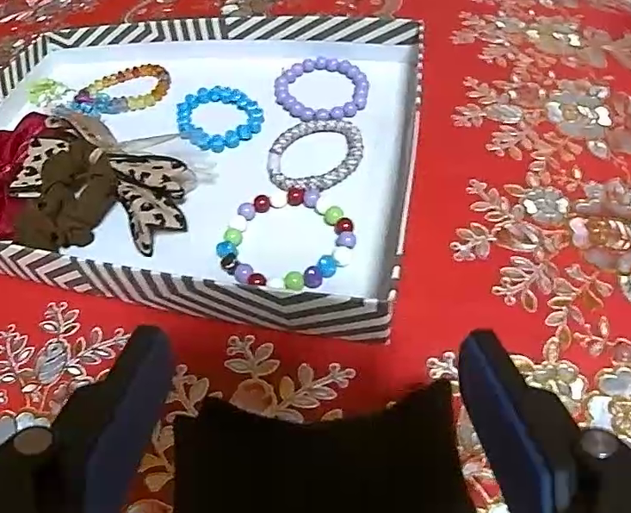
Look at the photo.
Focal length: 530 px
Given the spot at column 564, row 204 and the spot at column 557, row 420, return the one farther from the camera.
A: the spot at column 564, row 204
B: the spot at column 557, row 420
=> A: the spot at column 564, row 204
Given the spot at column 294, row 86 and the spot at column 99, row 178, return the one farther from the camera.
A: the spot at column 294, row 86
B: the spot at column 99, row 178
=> A: the spot at column 294, row 86
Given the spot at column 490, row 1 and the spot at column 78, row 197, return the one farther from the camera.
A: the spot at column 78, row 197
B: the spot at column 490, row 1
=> B: the spot at column 490, row 1
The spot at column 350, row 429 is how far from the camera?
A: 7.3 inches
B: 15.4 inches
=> A: 7.3 inches
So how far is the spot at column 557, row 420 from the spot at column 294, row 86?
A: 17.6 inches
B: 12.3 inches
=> B: 12.3 inches
